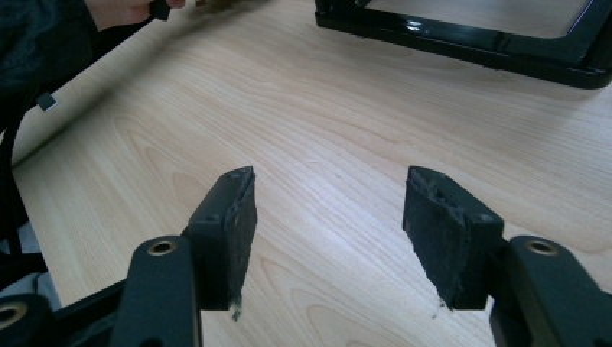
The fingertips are 98 millimeters off the table.
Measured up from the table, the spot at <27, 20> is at 106 millimeters.
